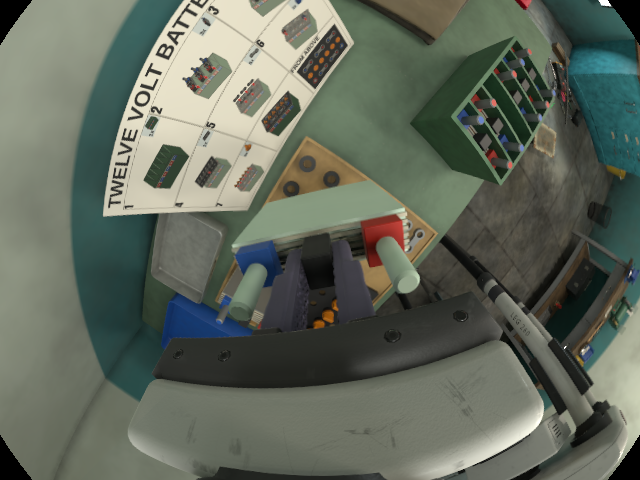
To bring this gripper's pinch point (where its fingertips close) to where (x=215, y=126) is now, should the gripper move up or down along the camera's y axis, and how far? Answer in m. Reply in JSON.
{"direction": "up", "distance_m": 0.172}

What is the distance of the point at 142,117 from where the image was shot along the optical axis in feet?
0.568

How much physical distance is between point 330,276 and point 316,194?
13.5 cm

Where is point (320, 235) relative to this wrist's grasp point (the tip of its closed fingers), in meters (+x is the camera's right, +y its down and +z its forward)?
(0.000, -0.015, -0.001)

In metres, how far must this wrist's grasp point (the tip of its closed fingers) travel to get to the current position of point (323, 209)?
0.051

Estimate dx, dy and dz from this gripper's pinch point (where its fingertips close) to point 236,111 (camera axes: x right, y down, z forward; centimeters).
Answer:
(-12.2, -19.9, 12.4)

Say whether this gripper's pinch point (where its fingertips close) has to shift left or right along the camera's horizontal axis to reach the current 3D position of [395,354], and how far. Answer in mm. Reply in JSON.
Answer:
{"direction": "right", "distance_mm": 18}

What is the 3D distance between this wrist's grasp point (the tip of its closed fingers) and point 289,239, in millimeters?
25

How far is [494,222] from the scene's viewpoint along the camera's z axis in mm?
1333

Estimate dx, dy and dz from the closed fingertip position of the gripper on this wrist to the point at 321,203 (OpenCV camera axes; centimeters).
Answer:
(0.1, -4.5, 5.4)

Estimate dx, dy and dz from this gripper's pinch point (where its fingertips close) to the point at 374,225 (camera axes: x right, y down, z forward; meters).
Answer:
(0.034, -0.021, -0.014)

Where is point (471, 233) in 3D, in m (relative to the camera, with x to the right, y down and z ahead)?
(1.090, -0.047, 1.372)

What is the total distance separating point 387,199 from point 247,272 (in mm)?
119

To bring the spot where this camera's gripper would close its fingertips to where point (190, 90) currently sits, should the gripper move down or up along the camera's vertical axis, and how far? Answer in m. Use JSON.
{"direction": "up", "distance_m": 0.192}

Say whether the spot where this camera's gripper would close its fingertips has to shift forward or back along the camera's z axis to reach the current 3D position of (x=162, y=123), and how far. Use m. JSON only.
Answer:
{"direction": "forward", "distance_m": 0.048}

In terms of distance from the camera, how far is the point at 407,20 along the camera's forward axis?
0.273 metres

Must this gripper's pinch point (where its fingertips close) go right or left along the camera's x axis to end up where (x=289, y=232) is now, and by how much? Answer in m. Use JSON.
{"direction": "left", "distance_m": 0.022}

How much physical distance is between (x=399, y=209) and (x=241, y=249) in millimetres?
114

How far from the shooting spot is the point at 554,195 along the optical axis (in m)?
1.208

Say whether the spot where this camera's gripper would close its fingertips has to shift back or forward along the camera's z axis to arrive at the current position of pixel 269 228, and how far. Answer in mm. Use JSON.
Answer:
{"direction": "forward", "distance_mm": 22}
